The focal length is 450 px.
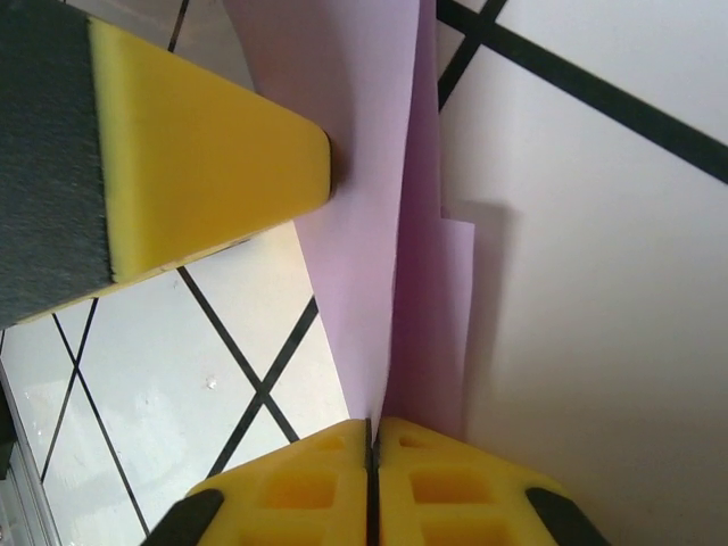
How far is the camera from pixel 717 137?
0.195ft

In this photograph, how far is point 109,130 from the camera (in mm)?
60

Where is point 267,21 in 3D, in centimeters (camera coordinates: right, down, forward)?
(-2.4, -6.5, 11.2)

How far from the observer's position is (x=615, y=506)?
70mm

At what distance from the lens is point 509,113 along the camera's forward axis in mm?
77

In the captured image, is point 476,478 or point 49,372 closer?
point 476,478

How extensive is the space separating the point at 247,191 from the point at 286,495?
0.050 meters

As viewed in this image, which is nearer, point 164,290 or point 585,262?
point 585,262

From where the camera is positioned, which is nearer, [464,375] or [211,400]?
[464,375]

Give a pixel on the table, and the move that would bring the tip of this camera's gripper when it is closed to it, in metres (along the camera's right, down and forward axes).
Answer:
(592, 228), offset (0.034, -0.042, -0.023)

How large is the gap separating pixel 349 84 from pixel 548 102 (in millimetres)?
40

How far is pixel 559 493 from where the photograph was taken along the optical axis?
6.3cm

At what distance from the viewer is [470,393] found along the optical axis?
8.5 cm

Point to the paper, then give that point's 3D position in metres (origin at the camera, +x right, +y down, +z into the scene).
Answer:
(381, 216), at (0.004, -0.012, 0.089)

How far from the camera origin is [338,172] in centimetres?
9.6

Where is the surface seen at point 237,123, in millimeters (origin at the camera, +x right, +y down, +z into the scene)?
(-20, -24, 71)

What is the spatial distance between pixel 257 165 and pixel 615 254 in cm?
5.8

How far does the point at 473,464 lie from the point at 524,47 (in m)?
0.069

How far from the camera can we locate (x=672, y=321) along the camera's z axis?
64 millimetres
